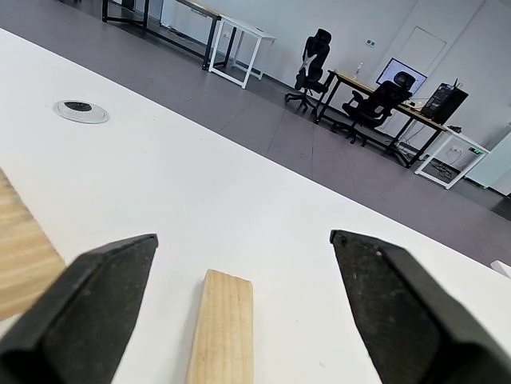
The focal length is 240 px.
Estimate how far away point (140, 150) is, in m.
0.27
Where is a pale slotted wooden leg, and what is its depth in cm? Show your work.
Location: (222, 351)
Endpoints: (196, 326), (252, 326)
Apparent span = 252 - 196 = 56 px
Actual span: about 3.3 cm
Depth = focal length * actual span / apparent span = 240 * 3.3 / 56 = 14.1 cm
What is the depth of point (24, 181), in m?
0.19
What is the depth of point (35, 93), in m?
0.28
